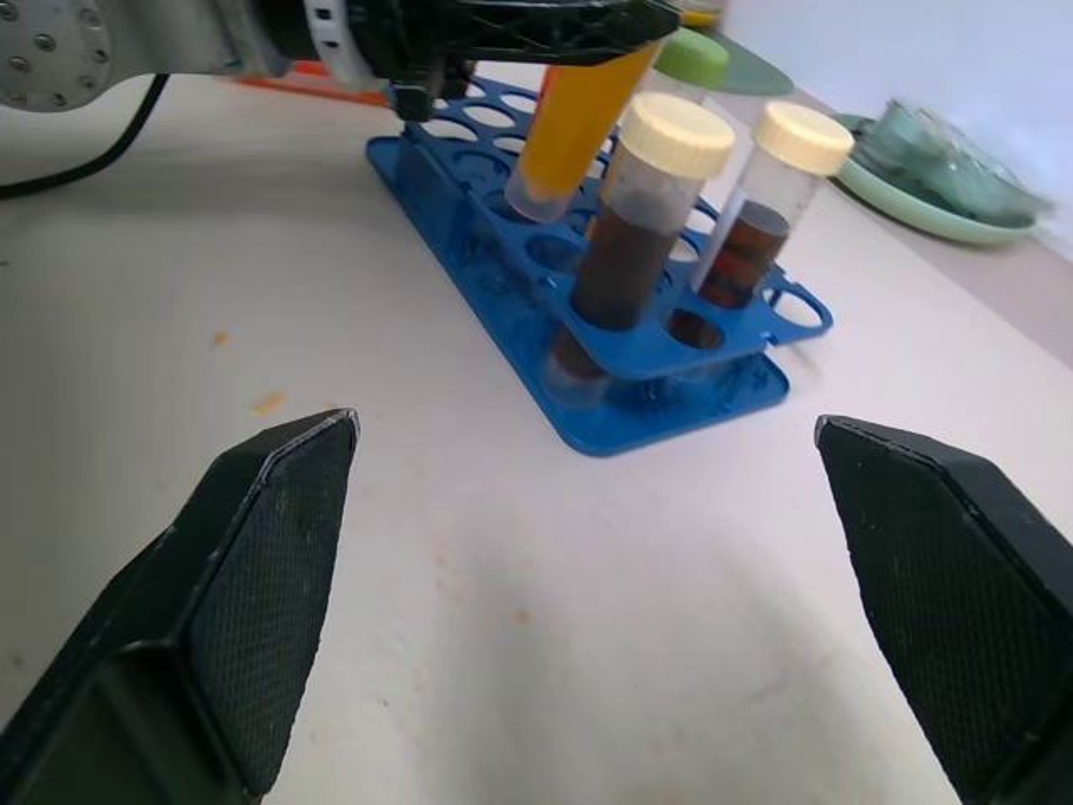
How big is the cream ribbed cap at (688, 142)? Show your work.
True size: about 3.3 cm
Edge pixels: (627, 111), (724, 160)
Apparent size = sqrt((724 - 627)^2 + (160 - 111)^2) = 109 px
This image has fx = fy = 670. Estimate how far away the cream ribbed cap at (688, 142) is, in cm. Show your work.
Distance from the camera = focal length * true size / apparent size = 670 * 3.3 / 109 = 20.3 cm
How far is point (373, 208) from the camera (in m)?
0.334
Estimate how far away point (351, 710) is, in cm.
16.7
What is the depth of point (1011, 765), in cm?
6.3
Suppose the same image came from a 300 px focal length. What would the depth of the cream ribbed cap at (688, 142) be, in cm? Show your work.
Distance from the camera = focal length * true size / apparent size = 300 * 3.3 / 109 = 9.1 cm
